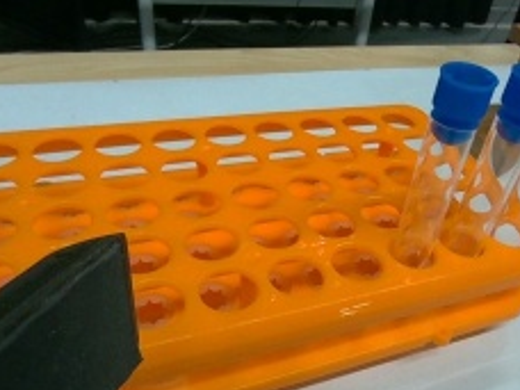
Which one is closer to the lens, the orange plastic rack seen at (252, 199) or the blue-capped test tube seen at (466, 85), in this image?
blue-capped test tube

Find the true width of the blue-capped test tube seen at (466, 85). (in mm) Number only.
13

